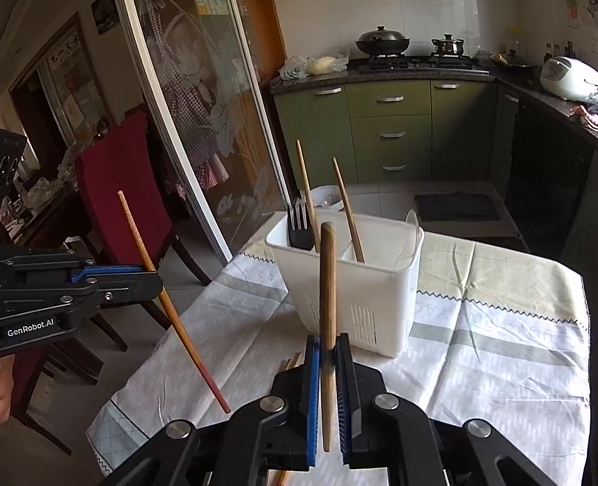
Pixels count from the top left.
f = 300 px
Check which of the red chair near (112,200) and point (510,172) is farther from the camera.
Point (510,172)

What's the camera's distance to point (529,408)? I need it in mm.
218 mm

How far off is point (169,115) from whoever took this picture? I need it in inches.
29.3 in

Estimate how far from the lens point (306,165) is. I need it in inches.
73.1 in

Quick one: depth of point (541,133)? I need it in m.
0.871 m

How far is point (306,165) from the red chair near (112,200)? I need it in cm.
123.5 cm

